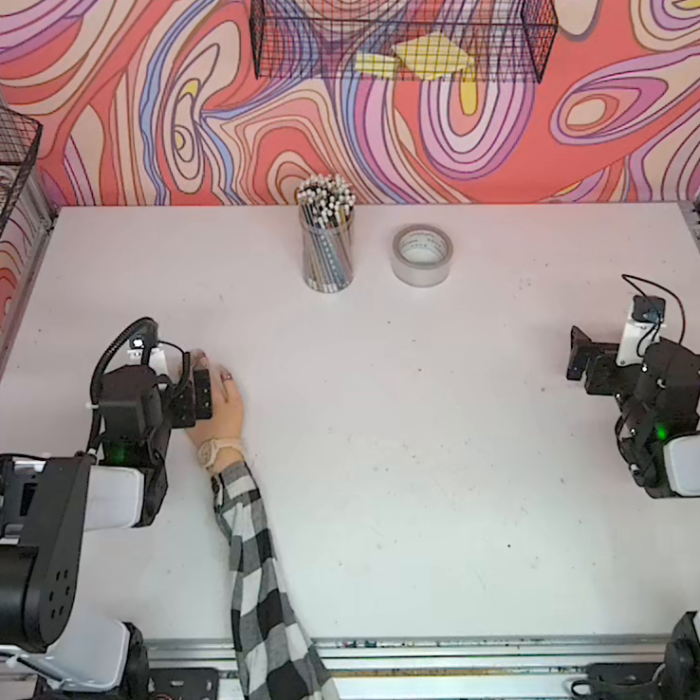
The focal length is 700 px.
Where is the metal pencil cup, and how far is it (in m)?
(327, 207), 0.985 m
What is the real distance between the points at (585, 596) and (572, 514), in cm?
9.8
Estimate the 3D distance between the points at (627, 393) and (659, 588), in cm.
23.9
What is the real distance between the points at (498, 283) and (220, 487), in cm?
54.3
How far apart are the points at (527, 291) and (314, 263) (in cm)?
34.9
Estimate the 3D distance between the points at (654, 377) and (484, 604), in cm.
33.5
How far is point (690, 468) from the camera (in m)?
0.686
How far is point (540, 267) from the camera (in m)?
1.151
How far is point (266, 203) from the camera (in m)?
1.263
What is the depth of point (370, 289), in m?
1.124
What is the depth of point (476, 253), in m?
1.152
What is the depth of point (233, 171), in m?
1.213
